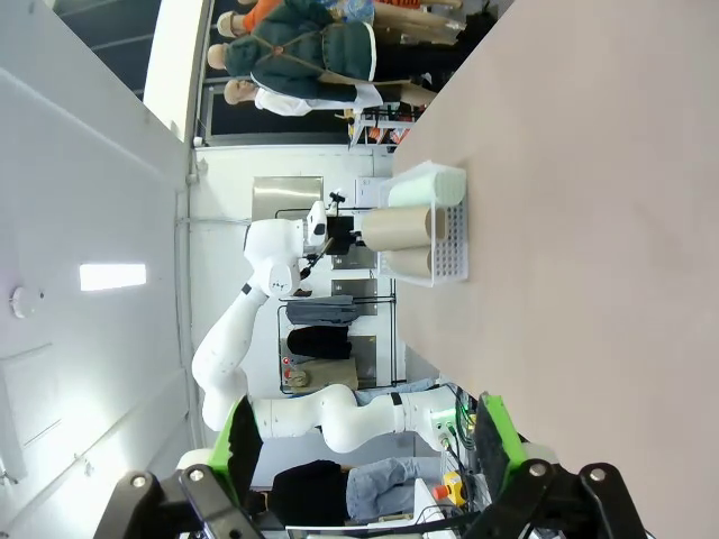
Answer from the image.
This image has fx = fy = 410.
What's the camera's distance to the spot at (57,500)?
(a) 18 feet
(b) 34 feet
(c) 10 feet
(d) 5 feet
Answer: d
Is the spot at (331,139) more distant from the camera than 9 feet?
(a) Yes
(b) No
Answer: a
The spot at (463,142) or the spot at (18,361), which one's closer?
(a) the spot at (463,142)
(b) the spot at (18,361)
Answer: a
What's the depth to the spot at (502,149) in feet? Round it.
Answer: 2 feet
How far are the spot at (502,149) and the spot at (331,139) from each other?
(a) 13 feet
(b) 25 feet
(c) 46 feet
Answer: a
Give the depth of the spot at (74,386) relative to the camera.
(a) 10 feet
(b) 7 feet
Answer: b
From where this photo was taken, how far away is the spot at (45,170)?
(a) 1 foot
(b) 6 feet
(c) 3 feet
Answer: b
